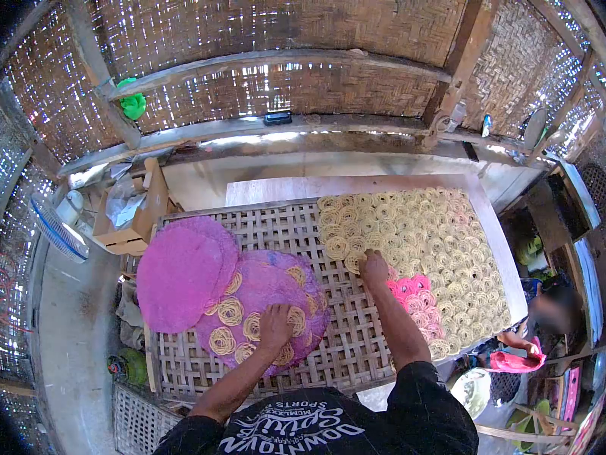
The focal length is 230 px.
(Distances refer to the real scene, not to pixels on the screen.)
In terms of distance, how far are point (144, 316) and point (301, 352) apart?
50.5 centimetres

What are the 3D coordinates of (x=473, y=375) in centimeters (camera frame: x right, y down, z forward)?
(100.9, 89.4, 89.6)

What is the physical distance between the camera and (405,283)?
0.662 meters

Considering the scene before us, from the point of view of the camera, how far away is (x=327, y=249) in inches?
28.47

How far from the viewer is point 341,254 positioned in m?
0.716

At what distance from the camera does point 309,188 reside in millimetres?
854

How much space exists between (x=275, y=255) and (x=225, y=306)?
21.6 cm

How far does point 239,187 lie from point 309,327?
1.819 ft

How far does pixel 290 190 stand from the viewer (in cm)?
85.0

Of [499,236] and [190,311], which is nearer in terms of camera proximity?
[190,311]

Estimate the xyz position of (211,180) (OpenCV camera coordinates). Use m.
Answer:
(-0.399, -0.205, 0.948)

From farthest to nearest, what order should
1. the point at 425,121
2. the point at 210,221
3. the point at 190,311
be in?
the point at 425,121 > the point at 210,221 > the point at 190,311

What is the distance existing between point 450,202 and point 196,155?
3.415 ft

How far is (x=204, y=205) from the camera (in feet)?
3.600

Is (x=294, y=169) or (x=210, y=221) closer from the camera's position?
(x=210, y=221)

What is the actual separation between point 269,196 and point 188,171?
1.254 ft

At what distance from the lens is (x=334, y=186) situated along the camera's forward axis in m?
0.866

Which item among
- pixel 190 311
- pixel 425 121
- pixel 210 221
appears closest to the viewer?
pixel 190 311

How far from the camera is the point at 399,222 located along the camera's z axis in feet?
2.506

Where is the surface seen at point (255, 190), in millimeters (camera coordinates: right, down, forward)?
(-178, -136, 845)

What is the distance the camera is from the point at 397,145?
3.052ft

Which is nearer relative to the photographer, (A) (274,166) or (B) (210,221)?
(B) (210,221)

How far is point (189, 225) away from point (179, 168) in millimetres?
294
